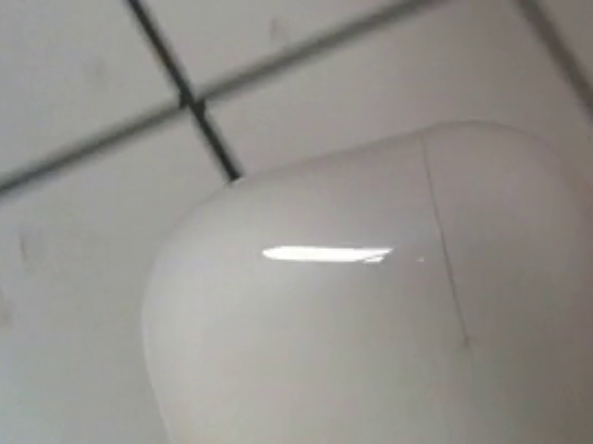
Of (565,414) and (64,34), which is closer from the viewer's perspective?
(565,414)

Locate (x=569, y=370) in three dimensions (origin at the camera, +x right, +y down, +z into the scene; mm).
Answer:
(23, 12, 70)

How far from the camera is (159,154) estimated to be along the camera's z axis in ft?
0.735

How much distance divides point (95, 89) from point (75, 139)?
14 millimetres

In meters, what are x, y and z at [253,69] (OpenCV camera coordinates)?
(-0.011, -0.040, 0.233)

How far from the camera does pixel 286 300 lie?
72mm

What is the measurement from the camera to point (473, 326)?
0.226 feet

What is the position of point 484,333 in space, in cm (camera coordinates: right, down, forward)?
(1.5, 0.9, 6.9)

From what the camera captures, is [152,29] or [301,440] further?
[152,29]

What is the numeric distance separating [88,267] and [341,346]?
0.504 feet

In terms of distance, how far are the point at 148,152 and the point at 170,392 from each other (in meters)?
0.151

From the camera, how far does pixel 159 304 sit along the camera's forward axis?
0.079 m

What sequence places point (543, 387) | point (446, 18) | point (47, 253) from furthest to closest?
point (446, 18), point (47, 253), point (543, 387)

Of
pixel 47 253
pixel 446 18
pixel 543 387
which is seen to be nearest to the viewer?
pixel 543 387

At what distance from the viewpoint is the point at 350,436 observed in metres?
0.071

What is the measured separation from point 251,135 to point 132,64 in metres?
0.035

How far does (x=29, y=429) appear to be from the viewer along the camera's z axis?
0.204 meters

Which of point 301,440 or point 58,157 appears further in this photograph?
point 58,157

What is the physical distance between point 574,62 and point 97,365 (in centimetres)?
15.2

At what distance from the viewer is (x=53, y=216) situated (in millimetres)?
218

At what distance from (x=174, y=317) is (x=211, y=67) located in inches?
6.41

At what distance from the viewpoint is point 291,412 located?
7.2 cm

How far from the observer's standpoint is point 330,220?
0.073m
